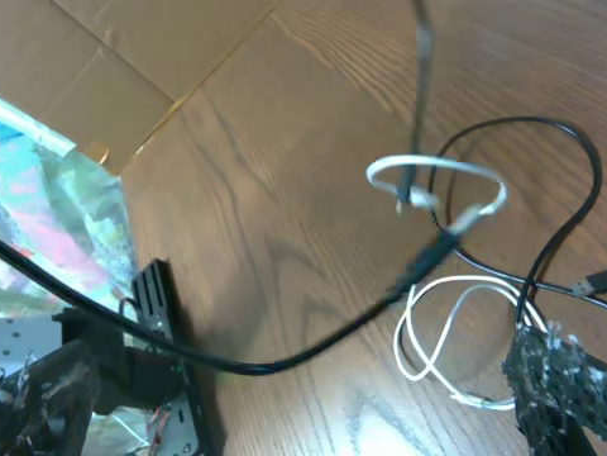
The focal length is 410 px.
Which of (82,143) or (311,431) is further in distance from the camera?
(82,143)

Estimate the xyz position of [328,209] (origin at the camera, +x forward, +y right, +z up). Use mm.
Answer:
(493, 29, 22)

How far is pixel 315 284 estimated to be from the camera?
1.498 ft

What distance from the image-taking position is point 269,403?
423 mm

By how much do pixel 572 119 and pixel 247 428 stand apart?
433mm

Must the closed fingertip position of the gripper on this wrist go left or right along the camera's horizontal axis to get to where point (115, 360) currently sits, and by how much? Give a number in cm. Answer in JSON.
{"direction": "left", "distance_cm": 18.5}

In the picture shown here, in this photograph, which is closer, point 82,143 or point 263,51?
point 263,51

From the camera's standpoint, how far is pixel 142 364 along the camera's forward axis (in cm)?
43.7

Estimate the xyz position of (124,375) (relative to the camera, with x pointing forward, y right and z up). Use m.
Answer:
(0.410, -0.182, -0.150)

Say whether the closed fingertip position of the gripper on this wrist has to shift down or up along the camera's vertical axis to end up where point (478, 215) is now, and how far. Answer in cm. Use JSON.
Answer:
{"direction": "up", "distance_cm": 4.5}

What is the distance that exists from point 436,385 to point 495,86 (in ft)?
1.01

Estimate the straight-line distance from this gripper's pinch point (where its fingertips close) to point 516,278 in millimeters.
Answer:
305

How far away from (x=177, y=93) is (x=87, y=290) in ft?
1.94

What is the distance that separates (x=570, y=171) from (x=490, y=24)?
224 mm

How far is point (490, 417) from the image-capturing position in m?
0.31

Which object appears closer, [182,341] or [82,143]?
[182,341]

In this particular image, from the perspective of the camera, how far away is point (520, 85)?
1.379ft

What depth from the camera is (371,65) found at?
0.56 metres

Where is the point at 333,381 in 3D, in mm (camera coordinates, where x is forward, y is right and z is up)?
(395, 28, -147)

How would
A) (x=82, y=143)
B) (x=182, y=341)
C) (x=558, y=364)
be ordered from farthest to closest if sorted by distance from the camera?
(x=82, y=143)
(x=182, y=341)
(x=558, y=364)

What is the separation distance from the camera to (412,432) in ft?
1.10

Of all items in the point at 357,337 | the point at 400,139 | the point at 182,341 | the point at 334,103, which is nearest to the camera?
the point at 357,337

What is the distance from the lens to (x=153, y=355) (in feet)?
1.52

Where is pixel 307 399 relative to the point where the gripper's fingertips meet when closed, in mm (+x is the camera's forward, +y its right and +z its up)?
(306, 7, -133)

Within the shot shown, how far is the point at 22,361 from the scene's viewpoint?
34.5cm

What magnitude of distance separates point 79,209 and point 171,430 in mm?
654

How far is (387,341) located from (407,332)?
0.02 m
